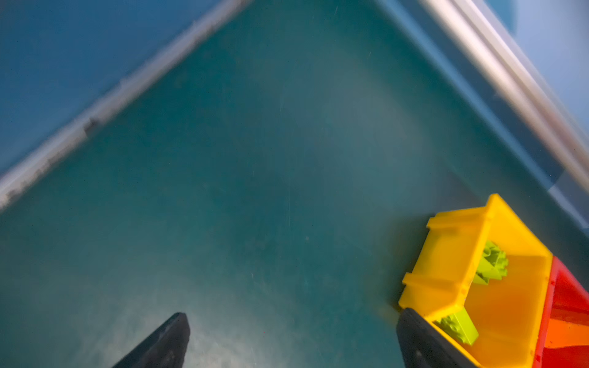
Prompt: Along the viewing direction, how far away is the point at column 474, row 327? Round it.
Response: 26 centimetres from the camera.

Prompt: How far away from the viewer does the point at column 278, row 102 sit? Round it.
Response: Its depth is about 27 centimetres.

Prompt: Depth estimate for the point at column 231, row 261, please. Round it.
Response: Its depth is about 22 centimetres.

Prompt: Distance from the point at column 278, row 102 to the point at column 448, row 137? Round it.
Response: ~30 centimetres

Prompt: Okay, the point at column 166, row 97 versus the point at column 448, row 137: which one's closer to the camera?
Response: The point at column 166, row 97, I think.

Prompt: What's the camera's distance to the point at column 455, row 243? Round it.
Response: It's about 25 centimetres away.

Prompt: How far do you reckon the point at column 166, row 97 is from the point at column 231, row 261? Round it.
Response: Roughly 18 centimetres in a straight line.

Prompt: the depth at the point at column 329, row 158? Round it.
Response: Looks like 28 centimetres.

